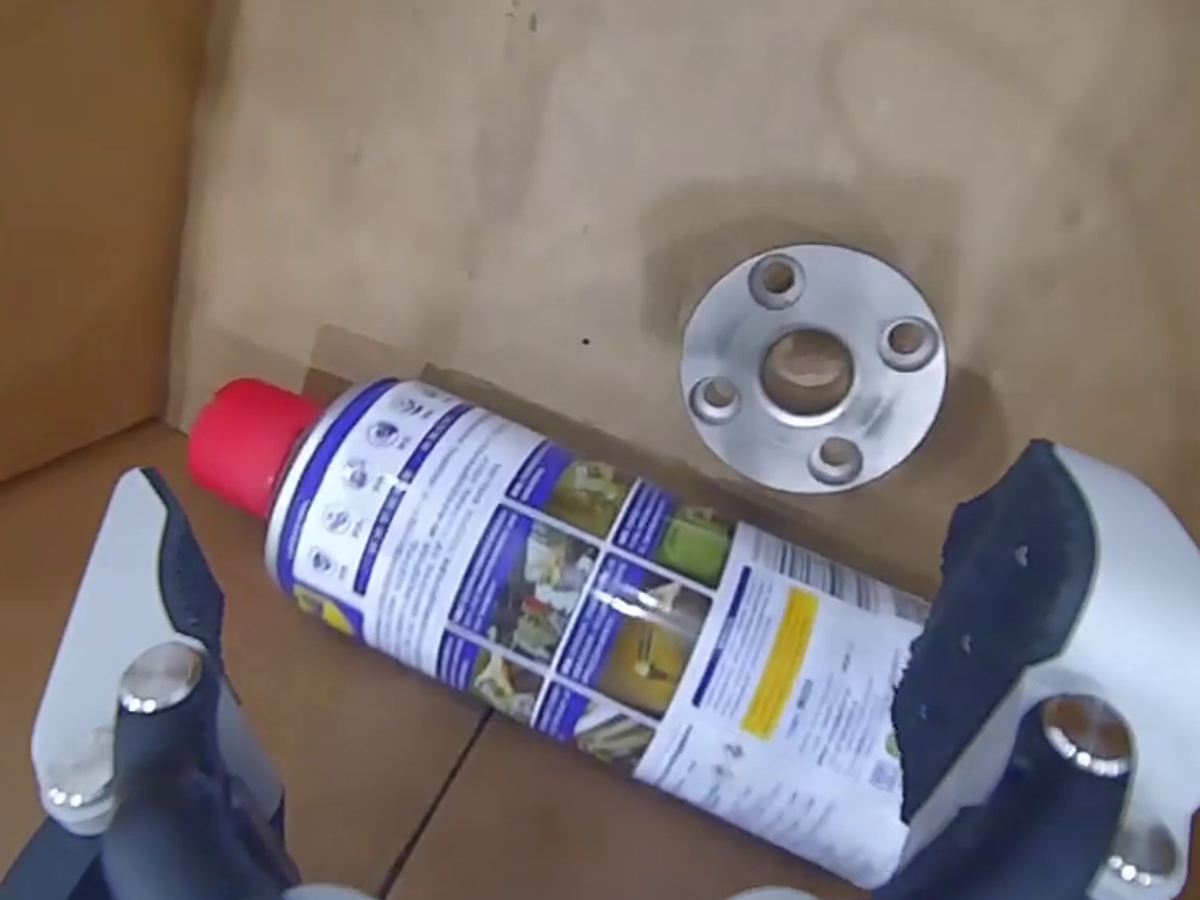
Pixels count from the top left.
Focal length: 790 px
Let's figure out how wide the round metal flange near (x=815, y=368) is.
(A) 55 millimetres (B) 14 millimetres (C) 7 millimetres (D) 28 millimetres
(A)
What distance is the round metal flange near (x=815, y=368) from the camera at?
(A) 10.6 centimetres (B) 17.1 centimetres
(B)
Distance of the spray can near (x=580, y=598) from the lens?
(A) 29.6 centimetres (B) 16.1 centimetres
(B)
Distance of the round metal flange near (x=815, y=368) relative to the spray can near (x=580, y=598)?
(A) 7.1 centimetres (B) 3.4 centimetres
(A)
